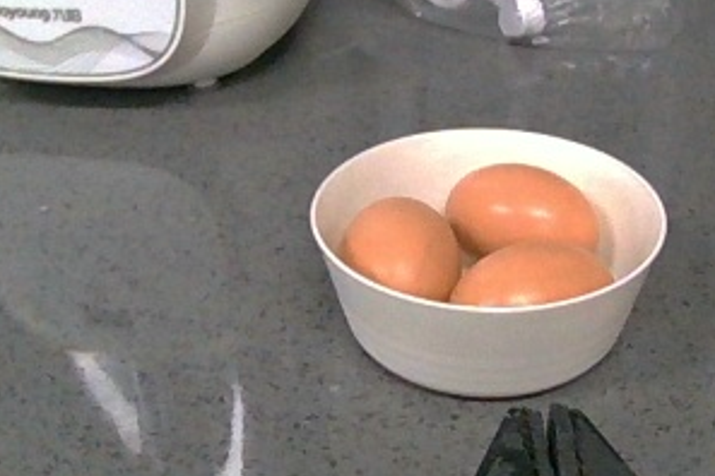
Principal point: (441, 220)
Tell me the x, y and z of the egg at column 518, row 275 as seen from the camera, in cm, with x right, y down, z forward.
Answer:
(2.3, 1.6, 29.5)
